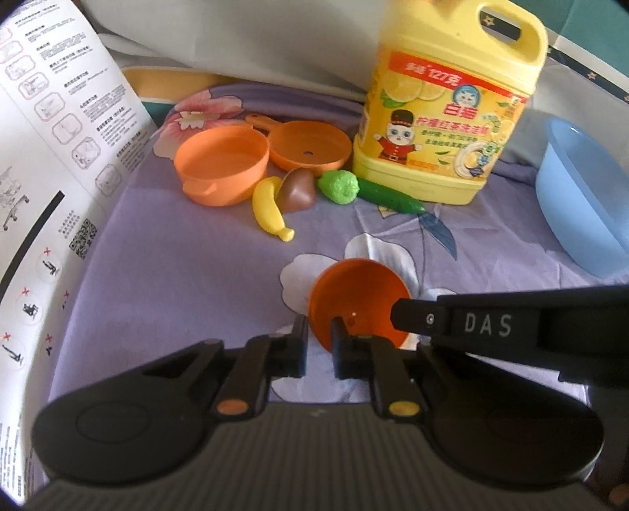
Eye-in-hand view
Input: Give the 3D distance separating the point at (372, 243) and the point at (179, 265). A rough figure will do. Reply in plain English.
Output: The point at (179, 265) lies at a distance from the point at (372, 243) of about 16 centimeters.
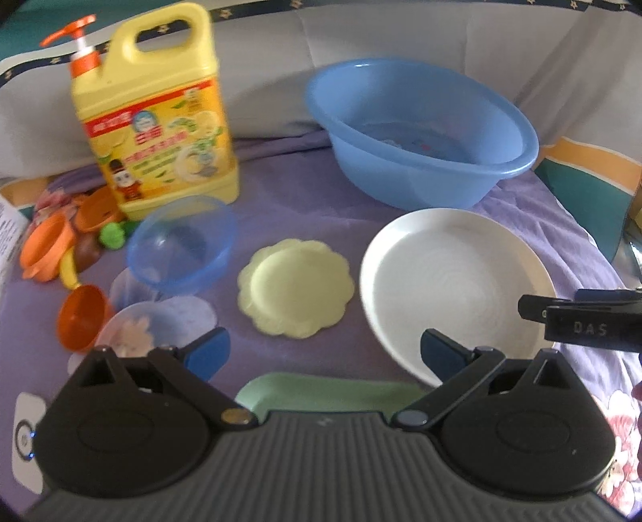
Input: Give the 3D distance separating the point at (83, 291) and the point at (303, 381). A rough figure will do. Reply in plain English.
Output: The point at (303, 381) lies at a distance from the point at (83, 291) of about 22 centimeters.
